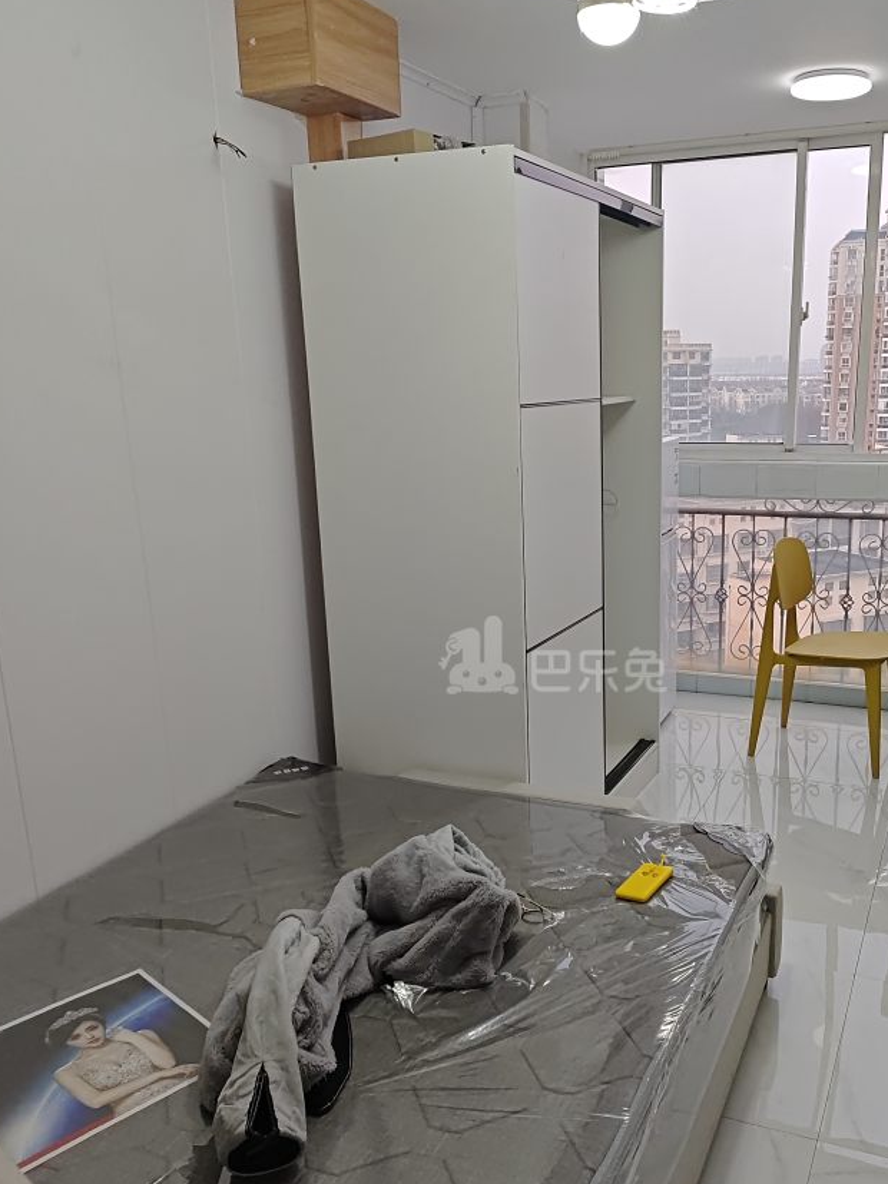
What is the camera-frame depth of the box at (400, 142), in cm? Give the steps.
Opposite edges: (346, 150), (441, 140)
True size parallel to the image plane: about 24.6 cm
Apparent size = sqrt((441 - 346)^2 + (150 - 140)^2) = 96 px
Focal length: about 1010 px
Depth = focal length * true size / apparent size = 1010 * 24.6 / 96 = 258.8 cm
